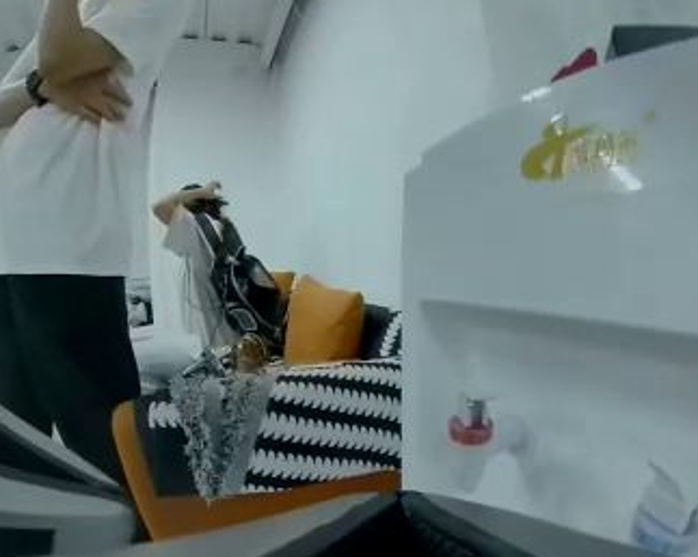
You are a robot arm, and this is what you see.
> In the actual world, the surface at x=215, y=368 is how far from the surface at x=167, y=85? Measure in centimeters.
~252.2 cm
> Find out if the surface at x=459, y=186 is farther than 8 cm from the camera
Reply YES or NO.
YES
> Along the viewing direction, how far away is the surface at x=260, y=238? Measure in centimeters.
~257.5 cm
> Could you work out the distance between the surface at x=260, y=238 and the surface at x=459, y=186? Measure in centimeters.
~252.4 cm
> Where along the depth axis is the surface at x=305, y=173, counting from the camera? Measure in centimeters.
~171.9 cm
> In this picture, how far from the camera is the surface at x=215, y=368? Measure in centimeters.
~112.5 cm
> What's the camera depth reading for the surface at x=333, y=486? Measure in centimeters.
~53.7 cm
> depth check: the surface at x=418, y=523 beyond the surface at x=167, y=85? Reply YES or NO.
NO
